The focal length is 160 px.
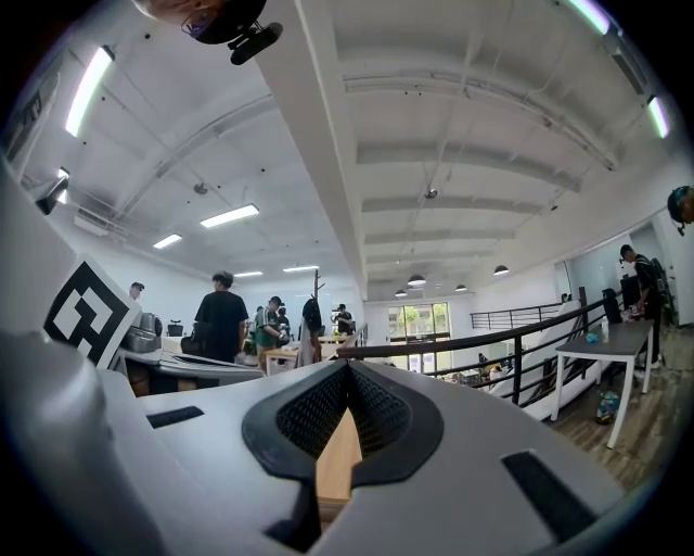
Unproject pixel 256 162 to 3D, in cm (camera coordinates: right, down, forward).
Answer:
(-144.3, -187.2, 207.5)

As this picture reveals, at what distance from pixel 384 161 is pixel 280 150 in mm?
1569

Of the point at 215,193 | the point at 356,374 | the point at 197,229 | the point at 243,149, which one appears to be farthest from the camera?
the point at 197,229

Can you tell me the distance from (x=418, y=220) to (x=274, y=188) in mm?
3546

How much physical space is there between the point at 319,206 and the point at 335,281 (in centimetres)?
312.6

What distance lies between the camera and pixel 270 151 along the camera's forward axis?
1940 millimetres

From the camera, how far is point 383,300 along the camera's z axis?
23.240 feet

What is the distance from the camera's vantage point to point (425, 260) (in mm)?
5764

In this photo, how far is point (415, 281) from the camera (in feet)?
14.338

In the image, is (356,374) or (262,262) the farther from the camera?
(262,262)

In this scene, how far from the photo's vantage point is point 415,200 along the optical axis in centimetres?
335.3

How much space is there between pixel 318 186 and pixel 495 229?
6.219 meters

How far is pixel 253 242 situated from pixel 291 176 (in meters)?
2.958

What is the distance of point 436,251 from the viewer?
5.565 metres

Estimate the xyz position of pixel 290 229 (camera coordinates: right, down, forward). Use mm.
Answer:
(-1551, -1369, 4201)

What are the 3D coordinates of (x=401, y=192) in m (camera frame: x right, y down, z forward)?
(1.151, -1.850, 3.134)

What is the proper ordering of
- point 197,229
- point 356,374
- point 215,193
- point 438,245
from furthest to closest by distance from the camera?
point 438,245 → point 197,229 → point 215,193 → point 356,374

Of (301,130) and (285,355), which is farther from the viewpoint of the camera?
(285,355)

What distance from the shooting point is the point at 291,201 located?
10.319ft

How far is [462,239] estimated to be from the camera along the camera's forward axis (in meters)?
4.610

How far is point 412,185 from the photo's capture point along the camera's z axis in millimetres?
2897

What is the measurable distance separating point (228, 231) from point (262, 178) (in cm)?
236.7

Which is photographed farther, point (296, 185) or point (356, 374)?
point (296, 185)
